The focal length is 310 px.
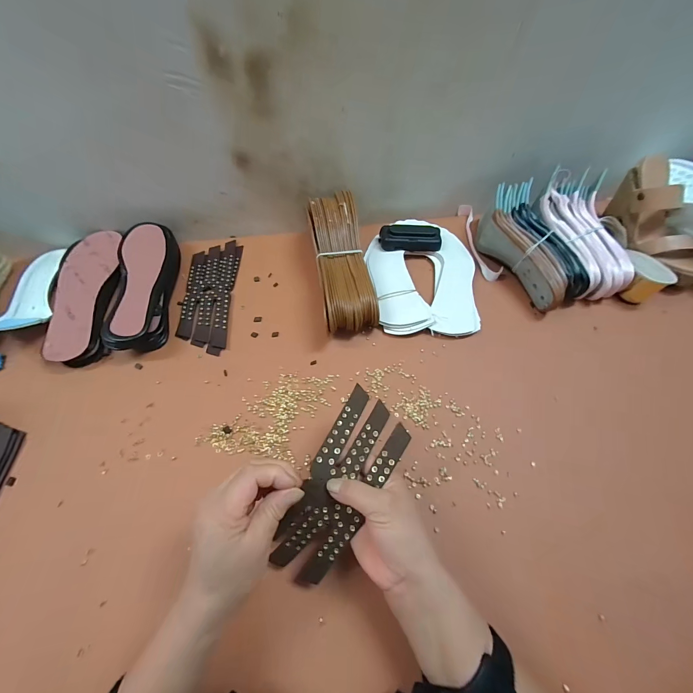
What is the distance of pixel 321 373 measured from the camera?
0.428 m

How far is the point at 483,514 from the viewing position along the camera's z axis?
0.345 m

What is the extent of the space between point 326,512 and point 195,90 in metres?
0.534

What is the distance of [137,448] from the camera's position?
36.7cm

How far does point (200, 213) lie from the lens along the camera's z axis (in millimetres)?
527

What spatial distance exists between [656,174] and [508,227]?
0.318 meters

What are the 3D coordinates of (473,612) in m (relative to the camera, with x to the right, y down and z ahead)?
(0.098, 0.206, 0.236)

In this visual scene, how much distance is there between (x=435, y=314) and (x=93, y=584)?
50.1 cm

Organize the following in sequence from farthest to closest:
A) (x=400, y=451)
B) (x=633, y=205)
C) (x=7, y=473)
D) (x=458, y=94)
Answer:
1. (x=633, y=205)
2. (x=458, y=94)
3. (x=7, y=473)
4. (x=400, y=451)

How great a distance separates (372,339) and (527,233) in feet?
1.013

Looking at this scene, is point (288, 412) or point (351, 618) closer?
point (351, 618)

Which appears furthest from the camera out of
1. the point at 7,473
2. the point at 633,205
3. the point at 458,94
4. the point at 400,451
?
the point at 633,205

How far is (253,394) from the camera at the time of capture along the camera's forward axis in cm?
40.7

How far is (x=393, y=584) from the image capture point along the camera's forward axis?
24.1 cm

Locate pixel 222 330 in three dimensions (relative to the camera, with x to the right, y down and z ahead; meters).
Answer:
(-0.185, -0.024, 0.454)

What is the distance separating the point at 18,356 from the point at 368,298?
496 millimetres

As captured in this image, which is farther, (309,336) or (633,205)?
(633,205)

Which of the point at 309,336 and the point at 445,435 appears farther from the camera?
the point at 309,336

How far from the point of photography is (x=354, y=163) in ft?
1.632

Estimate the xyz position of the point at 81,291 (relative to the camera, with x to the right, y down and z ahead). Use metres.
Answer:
(-0.388, -0.080, 0.447)

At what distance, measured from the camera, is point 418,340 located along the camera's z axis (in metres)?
0.460

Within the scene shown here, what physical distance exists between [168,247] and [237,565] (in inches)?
18.42

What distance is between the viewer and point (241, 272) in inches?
20.29
